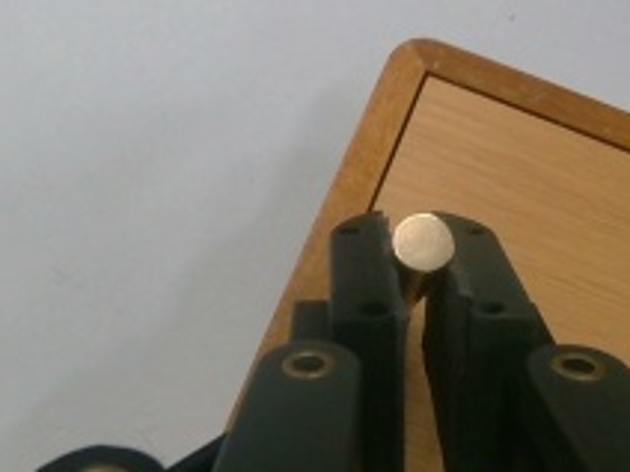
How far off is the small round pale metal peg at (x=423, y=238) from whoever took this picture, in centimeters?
10.0 centimeters.
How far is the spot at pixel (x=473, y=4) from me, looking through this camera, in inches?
8.6 inches.
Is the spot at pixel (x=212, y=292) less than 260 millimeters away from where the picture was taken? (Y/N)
Y.
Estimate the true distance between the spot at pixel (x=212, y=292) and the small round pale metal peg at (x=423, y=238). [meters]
0.069 meters.
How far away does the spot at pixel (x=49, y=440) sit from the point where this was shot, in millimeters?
131 millimeters.
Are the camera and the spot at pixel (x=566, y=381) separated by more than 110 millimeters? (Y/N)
N.
